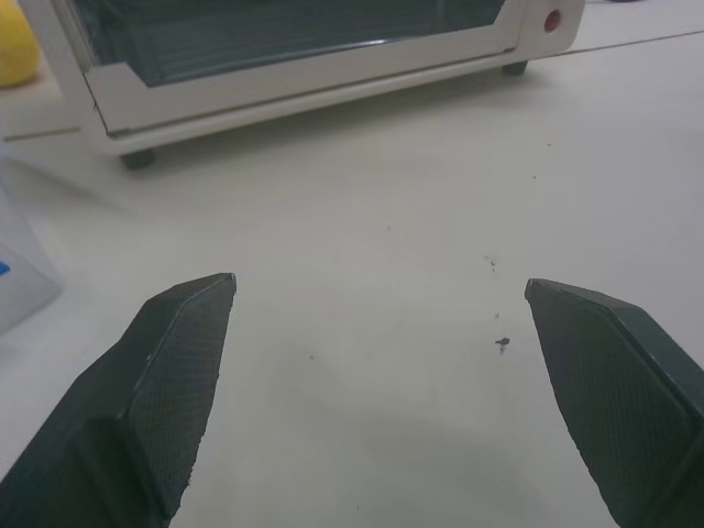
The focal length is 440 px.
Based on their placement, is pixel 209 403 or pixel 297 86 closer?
pixel 209 403

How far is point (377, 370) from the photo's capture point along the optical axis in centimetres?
14.6

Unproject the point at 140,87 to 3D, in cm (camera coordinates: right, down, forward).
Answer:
(-10.2, -8.6, 20.7)

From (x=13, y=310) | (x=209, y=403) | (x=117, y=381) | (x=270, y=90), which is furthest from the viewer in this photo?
(x=270, y=90)

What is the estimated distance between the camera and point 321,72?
0.235 m

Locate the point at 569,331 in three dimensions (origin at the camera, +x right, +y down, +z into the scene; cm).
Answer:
(4.2, 1.3, 8.4)

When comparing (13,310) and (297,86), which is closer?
(13,310)

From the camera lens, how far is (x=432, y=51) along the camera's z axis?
259mm

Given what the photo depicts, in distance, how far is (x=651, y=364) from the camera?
0.210 ft

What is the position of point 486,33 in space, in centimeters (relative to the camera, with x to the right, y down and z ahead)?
(8.3, -14.4, 26.5)

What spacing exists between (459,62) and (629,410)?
0.254 metres

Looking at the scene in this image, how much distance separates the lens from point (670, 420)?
0.197ft

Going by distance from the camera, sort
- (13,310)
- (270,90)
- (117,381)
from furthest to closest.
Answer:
(270,90), (13,310), (117,381)

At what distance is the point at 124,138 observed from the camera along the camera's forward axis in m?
0.218

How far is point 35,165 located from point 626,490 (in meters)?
0.323

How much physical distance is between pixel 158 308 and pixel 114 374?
0.049 feet

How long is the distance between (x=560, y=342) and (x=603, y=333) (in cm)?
1.4

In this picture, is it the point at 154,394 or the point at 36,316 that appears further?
the point at 36,316

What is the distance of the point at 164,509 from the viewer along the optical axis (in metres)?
0.066

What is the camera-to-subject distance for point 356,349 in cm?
15.4

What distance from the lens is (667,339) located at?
0.068m

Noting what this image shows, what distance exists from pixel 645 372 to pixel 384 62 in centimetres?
23.0

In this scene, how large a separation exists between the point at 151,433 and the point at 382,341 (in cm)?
10.2
